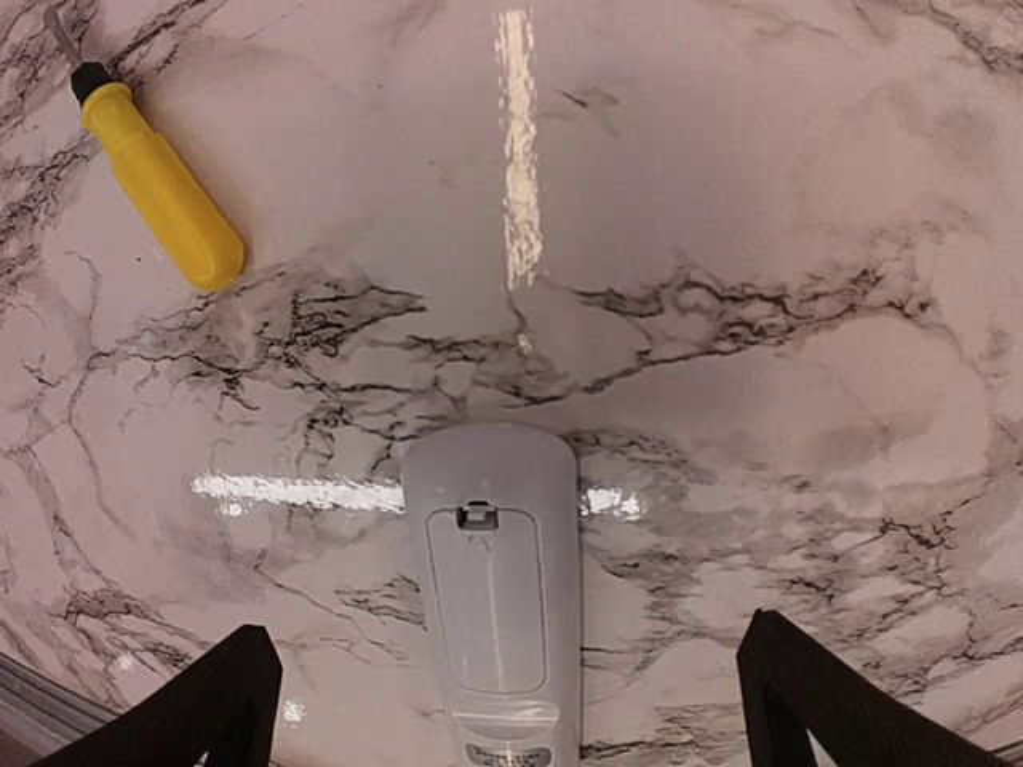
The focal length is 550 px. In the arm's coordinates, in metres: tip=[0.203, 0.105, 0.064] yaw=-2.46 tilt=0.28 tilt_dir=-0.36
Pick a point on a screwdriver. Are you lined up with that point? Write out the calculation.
Screwdriver: pixel (179, 211)
Spot straight below the gripper: (530, 555)
Gap right in the image: about -0.097 m
Gap up in the image: about 0.089 m
Image right, in the arm's axes = (cos(yaw), sin(yaw)) = (cos(-2.46), sin(-2.46)) = (-0.777, -0.630)
Image up, in the arm's axes = (-sin(yaw), cos(yaw)) = (0.630, -0.777)
Move = gap right * image right + gap up * image up = -0.097 * (-0.777, -0.630) + 0.089 * (0.630, -0.777) = (0.131, -0.008) m
Target = tip + move = (0.203, 0.105) + (0.131, -0.008) = (0.334, 0.097) m
Length of the move = sqrt(0.131^2 + (-0.008)^2) = 0.131 m
Lined up (within 0.02 m)? 0.131 >= 0.02, so no
